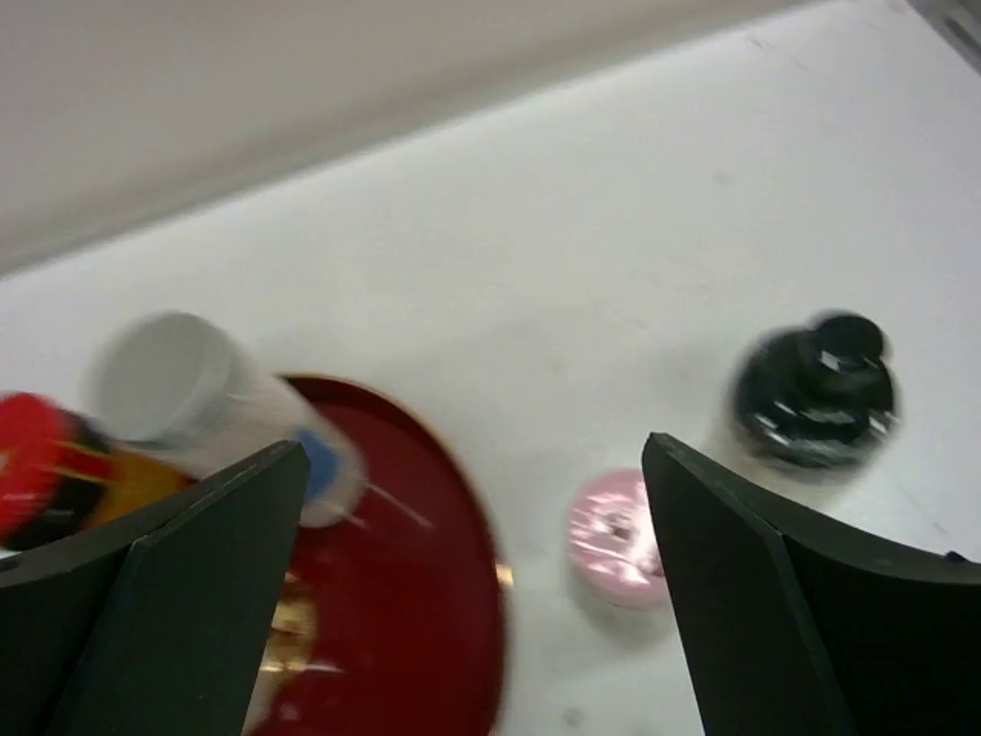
By how much, and which way, is the red-capped jar seen at 55,460 off to the side of the gripper? Reply in plain English.
Close to 179 mm to the left.
If I'm looking through this camera, how far away is the red-capped jar seen at 55,460? Reply in plain English.
252 mm or so.
